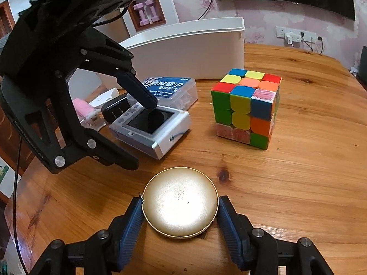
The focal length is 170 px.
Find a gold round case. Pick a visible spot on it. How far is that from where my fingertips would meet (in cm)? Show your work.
Where the fingertips would meet: pixel (182, 203), depth ≈ 12.9 cm
Gold round case: pixel (180, 205), depth ≈ 10.1 cm
Ahead = object depth - fingertip depth = 10.1 - 12.9 = -2.8 cm
Right of the fingertips ≈ -0.1 cm
Down from the fingertips ≈ -0.7 cm
Straight-line distance = √(ahead² + right² + down²) = √((-2.8)² + (-0.1)² + (-0.7)²) = 2.9 cm
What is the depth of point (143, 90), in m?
0.149
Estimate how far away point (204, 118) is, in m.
0.190
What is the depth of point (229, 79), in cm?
13.7
